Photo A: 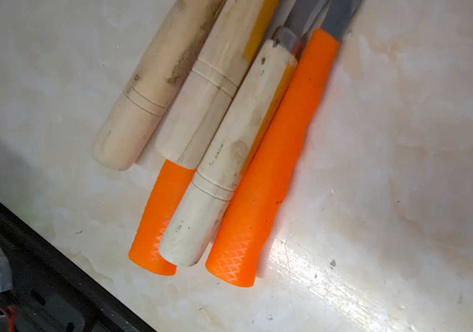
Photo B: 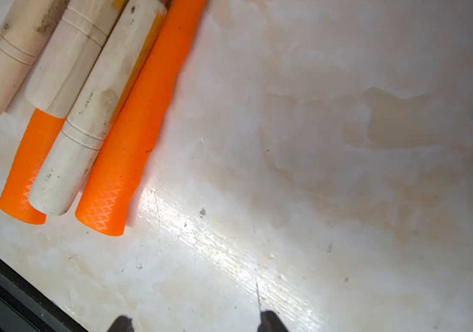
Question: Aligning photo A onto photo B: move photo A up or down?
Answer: up

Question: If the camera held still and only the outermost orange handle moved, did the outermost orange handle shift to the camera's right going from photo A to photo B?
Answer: no

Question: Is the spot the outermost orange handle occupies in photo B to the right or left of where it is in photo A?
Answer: left

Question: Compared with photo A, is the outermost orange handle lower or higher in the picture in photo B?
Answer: higher

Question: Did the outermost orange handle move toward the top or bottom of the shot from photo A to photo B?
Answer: top

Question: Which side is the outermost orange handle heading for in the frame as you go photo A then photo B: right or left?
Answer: left

